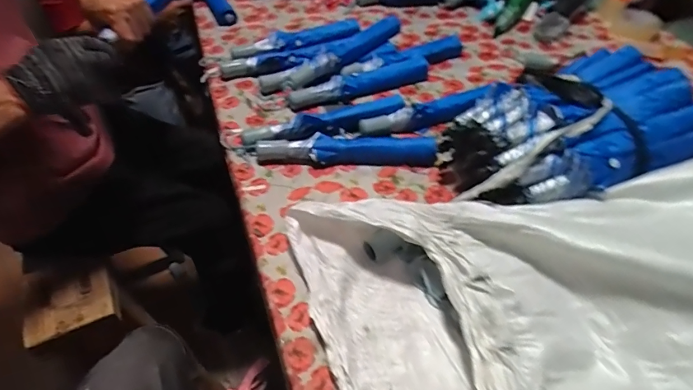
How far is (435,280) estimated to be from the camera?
0.618 meters

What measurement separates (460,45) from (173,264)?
1152 millimetres

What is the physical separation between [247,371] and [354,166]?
31.21 inches

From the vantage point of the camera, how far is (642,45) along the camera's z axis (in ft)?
3.700

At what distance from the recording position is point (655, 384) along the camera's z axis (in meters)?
0.471

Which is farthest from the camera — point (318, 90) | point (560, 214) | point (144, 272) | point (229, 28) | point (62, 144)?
point (144, 272)

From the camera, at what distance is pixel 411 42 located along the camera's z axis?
3.581ft

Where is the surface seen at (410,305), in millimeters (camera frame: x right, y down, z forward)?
(96, 165, 636)

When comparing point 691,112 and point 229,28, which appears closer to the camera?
point 691,112

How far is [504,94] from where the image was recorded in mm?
688

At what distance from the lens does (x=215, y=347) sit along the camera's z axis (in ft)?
4.009

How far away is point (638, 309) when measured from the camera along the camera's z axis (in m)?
0.510

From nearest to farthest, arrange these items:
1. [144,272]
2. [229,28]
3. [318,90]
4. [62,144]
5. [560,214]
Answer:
[560,214]
[62,144]
[318,90]
[229,28]
[144,272]

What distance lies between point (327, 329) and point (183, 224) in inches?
17.63

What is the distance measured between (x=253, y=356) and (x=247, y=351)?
0.084ft

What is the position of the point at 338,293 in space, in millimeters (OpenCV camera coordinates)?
(-11, 141, 606)

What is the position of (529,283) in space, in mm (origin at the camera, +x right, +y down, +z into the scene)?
(236, 114, 551)

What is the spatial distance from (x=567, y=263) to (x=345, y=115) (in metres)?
0.488

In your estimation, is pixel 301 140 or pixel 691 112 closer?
pixel 691 112

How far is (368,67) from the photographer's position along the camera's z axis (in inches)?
38.38

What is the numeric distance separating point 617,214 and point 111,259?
1.387 metres

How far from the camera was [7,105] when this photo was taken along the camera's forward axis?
533 mm

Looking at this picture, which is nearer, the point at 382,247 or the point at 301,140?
the point at 382,247
